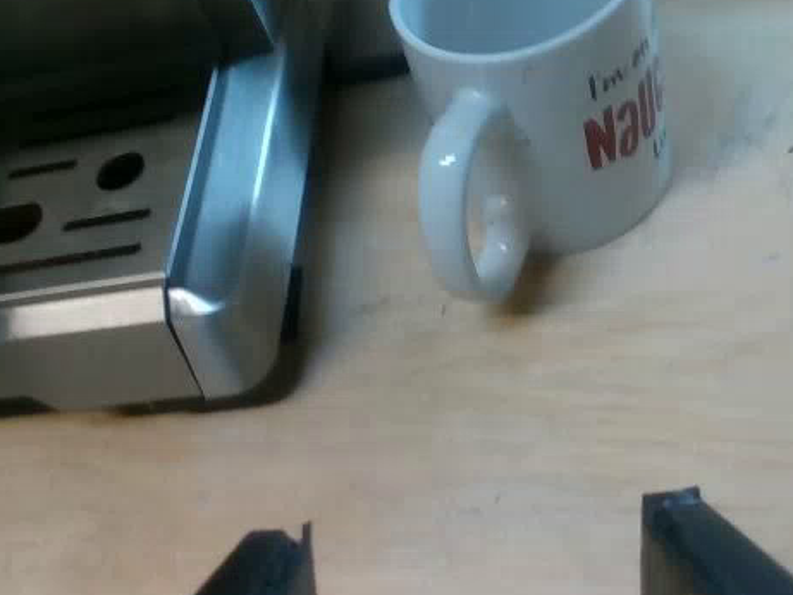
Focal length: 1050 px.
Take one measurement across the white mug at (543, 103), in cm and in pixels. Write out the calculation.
Real size ≈ 7.8 cm
Endpoints: (430, 116), (662, 90)
Size in pixels = √((662 - 430)² + (116 - 90)²) = 233 px
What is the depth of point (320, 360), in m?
0.384
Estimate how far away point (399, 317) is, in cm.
38.5
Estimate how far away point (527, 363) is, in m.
0.358
